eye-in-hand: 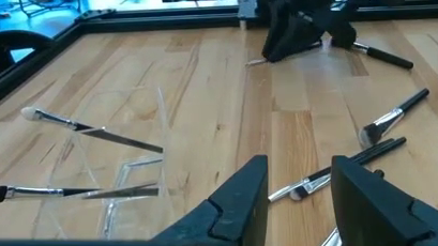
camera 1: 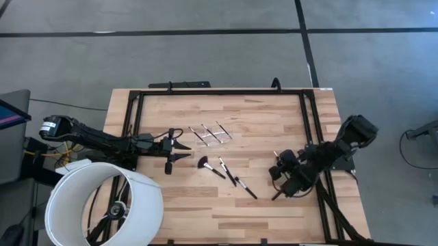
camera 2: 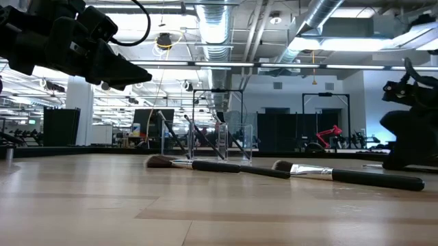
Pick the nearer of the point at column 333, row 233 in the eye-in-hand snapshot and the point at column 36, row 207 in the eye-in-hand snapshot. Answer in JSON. {"estimate": "point at column 333, row 233 in the eye-in-hand snapshot"}
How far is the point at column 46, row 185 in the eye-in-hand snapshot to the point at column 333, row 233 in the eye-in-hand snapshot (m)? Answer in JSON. {"estimate_m": 0.260}
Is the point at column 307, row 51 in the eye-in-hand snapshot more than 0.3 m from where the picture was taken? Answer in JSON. {"estimate": true}
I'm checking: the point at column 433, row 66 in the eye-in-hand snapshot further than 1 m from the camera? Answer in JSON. {"estimate": false}
